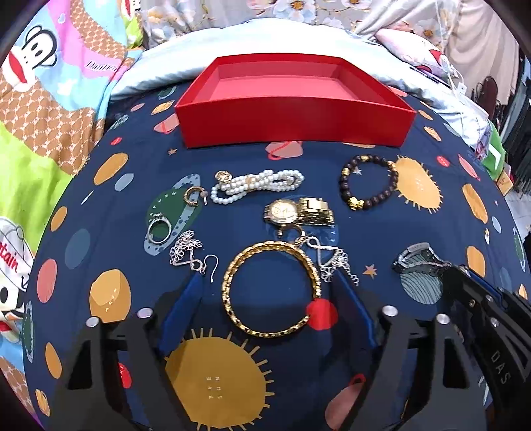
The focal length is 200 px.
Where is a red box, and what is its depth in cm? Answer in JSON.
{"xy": [248, 97], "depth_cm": 15.0}
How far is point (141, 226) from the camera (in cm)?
14.1
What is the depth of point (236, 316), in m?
0.107
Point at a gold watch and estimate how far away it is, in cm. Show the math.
Position in the image: (310, 211)
Edges: (298, 200), (298, 224)
Span in pixels = 224 − 200 = 24 px
True span ≈ 1.7 cm
Distance from the camera = focal length × true span / span in pixels = 200 × 1.7 / 24 = 14.2 cm
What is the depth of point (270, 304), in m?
0.111
